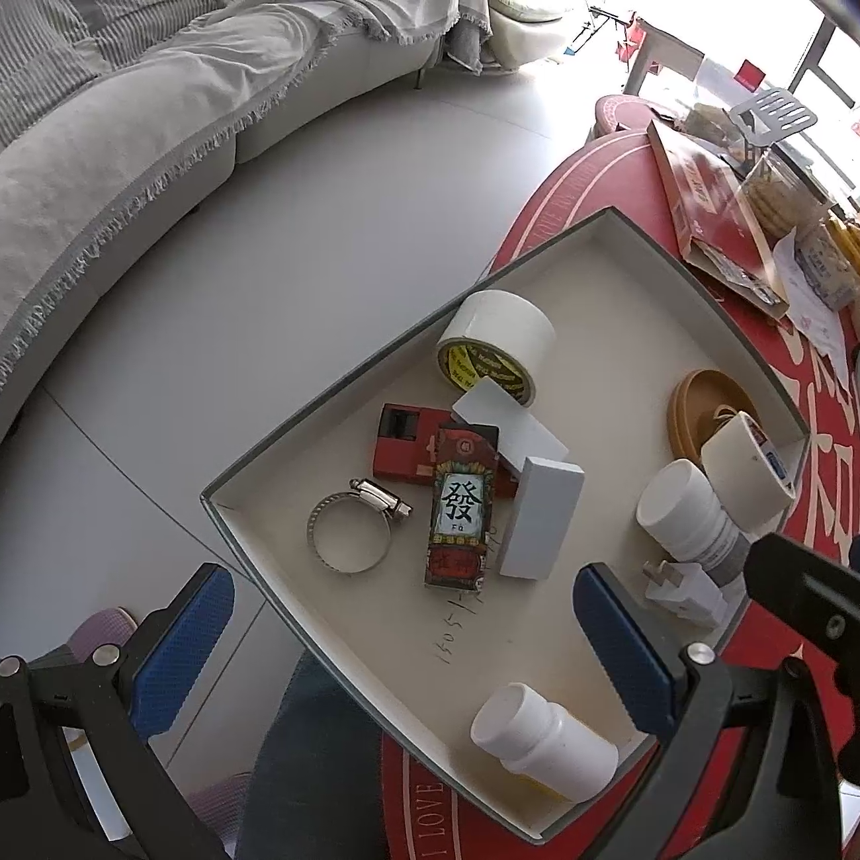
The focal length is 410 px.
1. Range to the white bottle located at (536, 739)? Round it.
5 in
2. Compared to 4 in, is the white tape roll located at (495, 335) wider?
No
3. how far away is the white tape roll located at (495, 335) from the camera in this shot
Round it.
6 in
